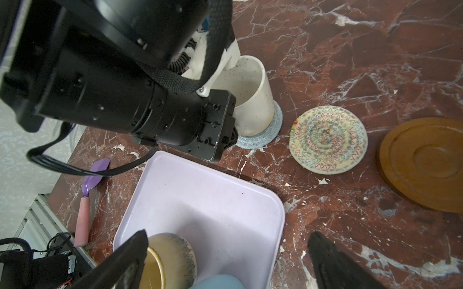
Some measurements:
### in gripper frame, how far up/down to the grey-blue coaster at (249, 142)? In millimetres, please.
Go 44 mm down.

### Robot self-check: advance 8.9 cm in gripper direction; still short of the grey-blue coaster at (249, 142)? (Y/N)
Y.

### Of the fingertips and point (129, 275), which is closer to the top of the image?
The fingertips are closer to the top edge than point (129, 275).

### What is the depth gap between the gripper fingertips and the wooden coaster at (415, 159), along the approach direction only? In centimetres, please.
Estimated 11.3 cm.

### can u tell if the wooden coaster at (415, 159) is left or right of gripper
Going by the photo, right.

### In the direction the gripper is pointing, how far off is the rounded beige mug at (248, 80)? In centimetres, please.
22.7 cm.

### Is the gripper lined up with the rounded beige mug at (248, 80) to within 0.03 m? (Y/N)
N.

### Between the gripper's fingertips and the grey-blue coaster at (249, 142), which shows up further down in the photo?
In the photo, the gripper's fingertips appear further down.

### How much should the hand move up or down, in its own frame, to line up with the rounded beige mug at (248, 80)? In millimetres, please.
It's 55 mm up in the gripper's frame.

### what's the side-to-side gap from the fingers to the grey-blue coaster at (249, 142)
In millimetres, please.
I'd say 49 mm right.

